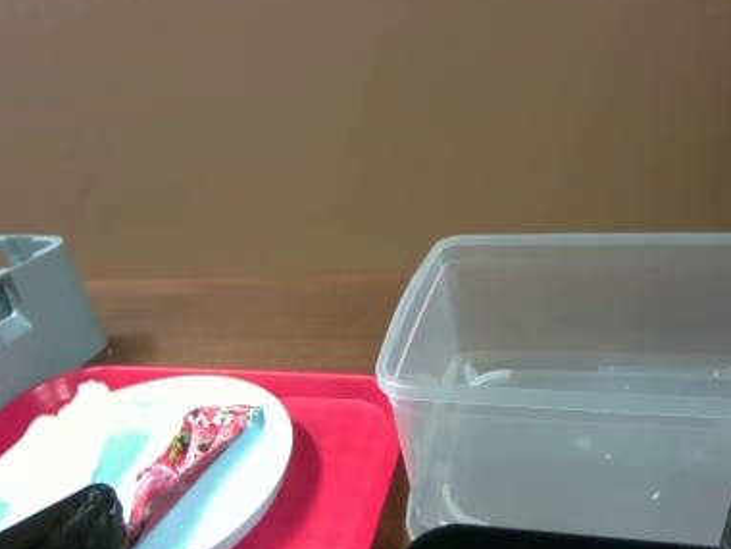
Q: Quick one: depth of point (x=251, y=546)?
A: approx. 0.331 m
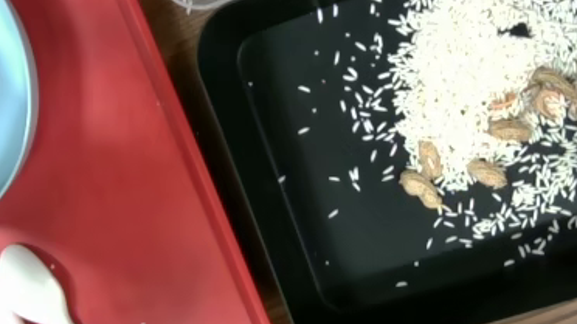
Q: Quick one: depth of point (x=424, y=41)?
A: approx. 0.257 m
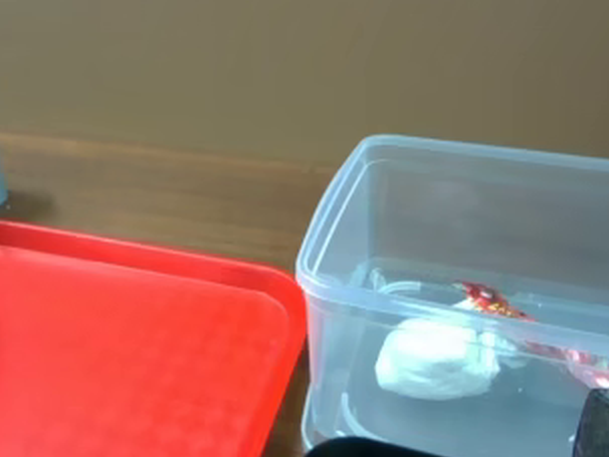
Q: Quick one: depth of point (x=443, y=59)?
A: approx. 0.569 m
